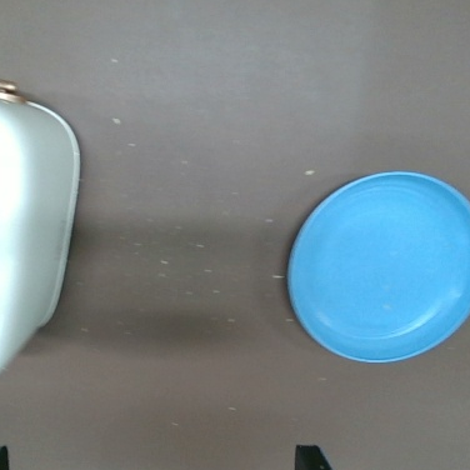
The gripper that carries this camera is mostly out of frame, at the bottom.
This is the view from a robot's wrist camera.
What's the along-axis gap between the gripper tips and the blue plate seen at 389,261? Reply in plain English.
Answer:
Close to 342 millimetres.
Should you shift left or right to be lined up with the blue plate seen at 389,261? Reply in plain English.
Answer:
The answer is right.
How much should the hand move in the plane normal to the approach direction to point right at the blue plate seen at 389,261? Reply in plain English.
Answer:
Shift 223 millimetres to the right and 44 millimetres up.
